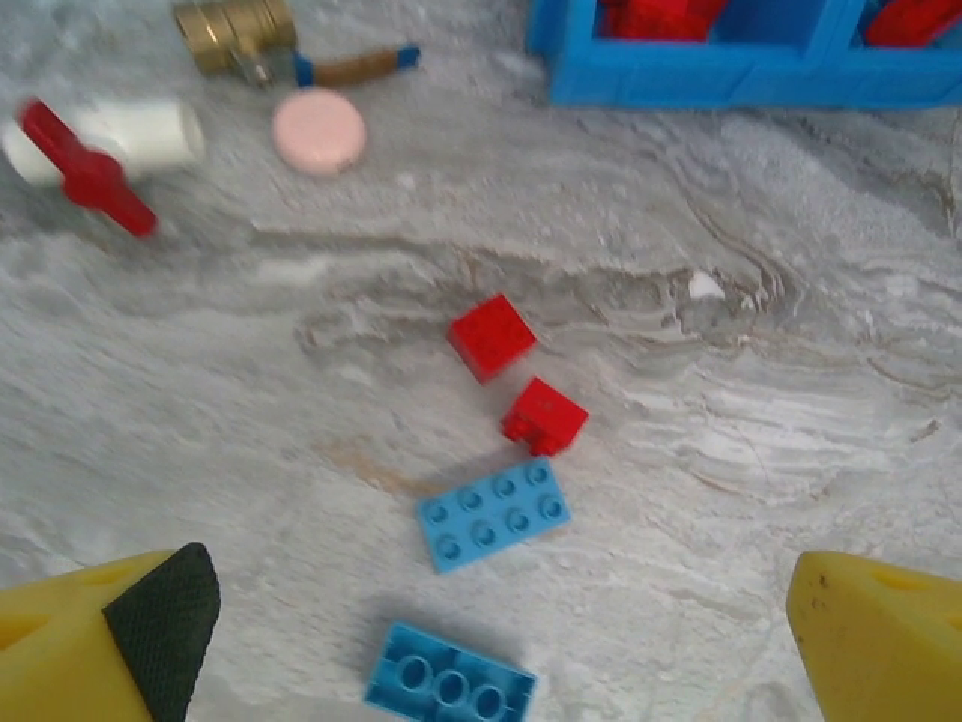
> From the camera's view, to sweep the brass fitting away from the gripper, do you sweep to the left?
yes
> If I poke the left side of the pink disc, as seen in the image, does it move closer to the red handle?
no
> From the viewpoint of someone looking back toward the camera, is the pink disc right of the red handle?
no
> Would a small move of the gripper to the camera's right take it farther from the brass fitting?
yes
> Treating the image as a 2D array with row 0 at the bottom, is the red handle in a lower-numbered row than the brass fitting?
yes
